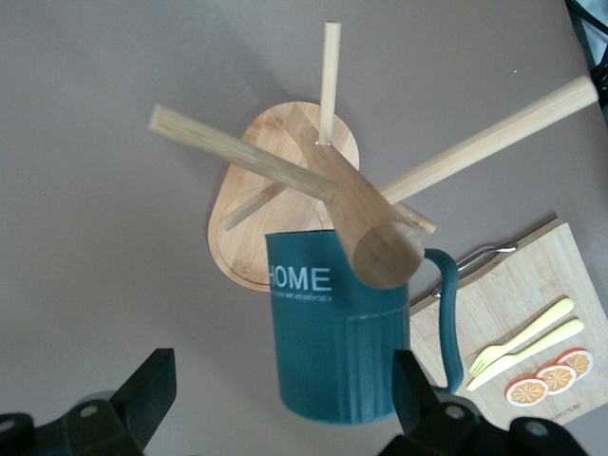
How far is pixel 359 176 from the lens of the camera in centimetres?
17.4

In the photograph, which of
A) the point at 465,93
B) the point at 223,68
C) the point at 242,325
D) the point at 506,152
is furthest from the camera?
the point at 242,325

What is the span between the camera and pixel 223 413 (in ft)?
1.700

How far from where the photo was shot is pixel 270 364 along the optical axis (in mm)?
493

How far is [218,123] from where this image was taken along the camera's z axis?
1.233 ft

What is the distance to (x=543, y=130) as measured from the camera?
406 millimetres

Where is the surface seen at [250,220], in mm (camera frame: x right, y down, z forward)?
(-63, -12, 407)

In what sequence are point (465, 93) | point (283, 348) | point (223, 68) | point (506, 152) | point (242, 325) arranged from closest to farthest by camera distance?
point (283, 348)
point (223, 68)
point (465, 93)
point (506, 152)
point (242, 325)

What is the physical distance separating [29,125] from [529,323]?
2.043 ft

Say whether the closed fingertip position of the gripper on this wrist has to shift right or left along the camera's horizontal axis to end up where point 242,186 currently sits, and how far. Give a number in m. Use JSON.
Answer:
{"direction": "left", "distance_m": 0.058}

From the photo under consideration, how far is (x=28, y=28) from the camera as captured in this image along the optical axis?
33.2cm

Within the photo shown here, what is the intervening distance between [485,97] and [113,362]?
0.545 meters

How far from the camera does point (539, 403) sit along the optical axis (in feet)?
1.774

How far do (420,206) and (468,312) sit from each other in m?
0.157

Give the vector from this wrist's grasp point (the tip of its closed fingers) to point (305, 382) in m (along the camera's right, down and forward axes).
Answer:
(0.010, 0.014, 0.021)

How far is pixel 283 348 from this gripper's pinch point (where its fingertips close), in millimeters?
33

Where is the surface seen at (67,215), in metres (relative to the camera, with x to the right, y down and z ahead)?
(-0.260, -0.018, 0.397)

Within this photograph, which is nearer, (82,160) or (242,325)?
(82,160)

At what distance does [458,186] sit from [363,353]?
1.010ft

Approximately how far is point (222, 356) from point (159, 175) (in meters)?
0.247

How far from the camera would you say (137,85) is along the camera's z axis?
0.356 metres

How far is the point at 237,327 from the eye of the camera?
0.467 m

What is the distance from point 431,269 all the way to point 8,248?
0.491m

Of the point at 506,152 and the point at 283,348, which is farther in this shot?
the point at 506,152

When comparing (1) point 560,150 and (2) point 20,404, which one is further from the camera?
(2) point 20,404

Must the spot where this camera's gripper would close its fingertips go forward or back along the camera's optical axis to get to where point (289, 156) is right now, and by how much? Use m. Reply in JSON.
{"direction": "forward", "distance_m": 0.219}

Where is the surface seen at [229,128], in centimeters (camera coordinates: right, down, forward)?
(-8.0, -10.6, 37.9)
